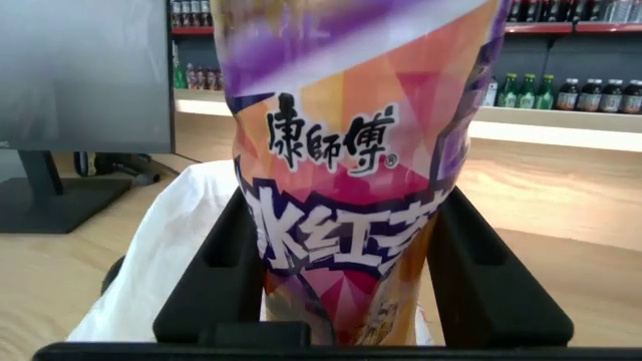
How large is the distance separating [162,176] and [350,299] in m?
0.644

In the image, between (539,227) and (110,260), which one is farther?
(539,227)

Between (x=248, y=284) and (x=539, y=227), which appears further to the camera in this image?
(x=539, y=227)

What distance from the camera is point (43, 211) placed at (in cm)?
50.2

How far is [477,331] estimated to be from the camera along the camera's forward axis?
7.1 cm

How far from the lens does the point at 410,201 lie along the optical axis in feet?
0.231

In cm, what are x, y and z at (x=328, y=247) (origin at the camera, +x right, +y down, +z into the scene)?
(0.2, 1.5, 7.5)

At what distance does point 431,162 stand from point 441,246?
0.039 metres

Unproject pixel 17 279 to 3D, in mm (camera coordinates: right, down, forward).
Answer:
(-342, 112, 374)

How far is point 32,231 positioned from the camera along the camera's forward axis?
45.5 centimetres

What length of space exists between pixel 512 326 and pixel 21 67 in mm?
644

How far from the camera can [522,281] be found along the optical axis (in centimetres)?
7.4

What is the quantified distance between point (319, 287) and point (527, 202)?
1.609 feet

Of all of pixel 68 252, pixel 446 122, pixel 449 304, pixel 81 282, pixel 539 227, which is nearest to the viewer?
pixel 446 122

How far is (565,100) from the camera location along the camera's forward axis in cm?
149.1

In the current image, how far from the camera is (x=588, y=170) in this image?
434mm

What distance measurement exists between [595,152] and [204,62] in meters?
2.055

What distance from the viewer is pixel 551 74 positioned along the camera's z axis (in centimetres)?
159.8

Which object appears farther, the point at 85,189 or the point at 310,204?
the point at 85,189

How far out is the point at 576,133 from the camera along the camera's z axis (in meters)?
0.342

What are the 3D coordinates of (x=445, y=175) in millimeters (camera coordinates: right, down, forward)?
(28, -1, 73)

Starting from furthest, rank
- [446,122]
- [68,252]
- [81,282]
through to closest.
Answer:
[68,252] > [81,282] > [446,122]

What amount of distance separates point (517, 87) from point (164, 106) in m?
1.698
